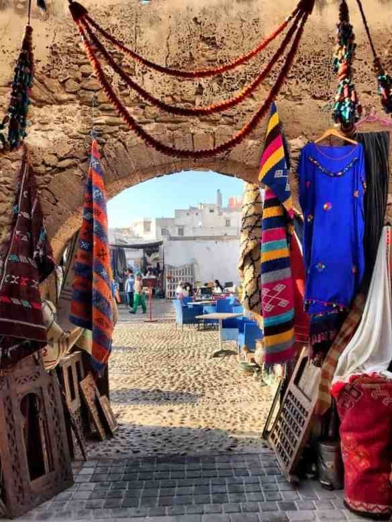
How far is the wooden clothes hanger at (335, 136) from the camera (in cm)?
321.5
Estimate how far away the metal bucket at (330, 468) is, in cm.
321.3
